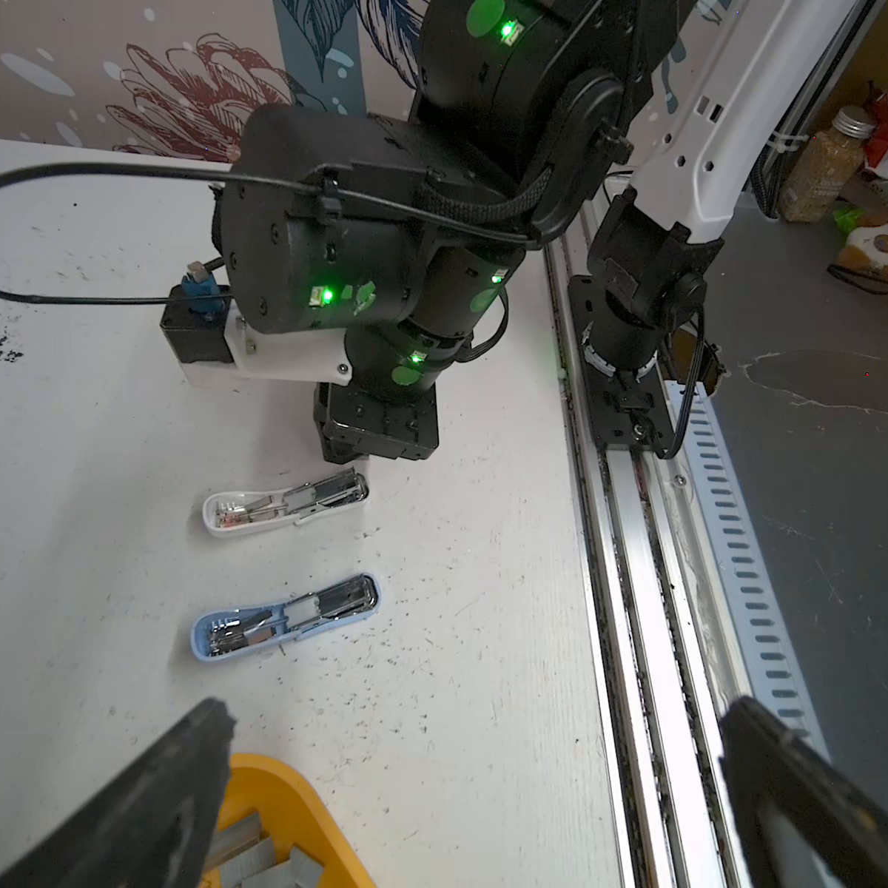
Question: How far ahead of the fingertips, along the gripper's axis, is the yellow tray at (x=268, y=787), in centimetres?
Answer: Estimated 8.7 cm.

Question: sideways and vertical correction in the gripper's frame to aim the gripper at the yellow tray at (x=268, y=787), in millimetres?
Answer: Move the gripper 100 mm left and 169 mm down.

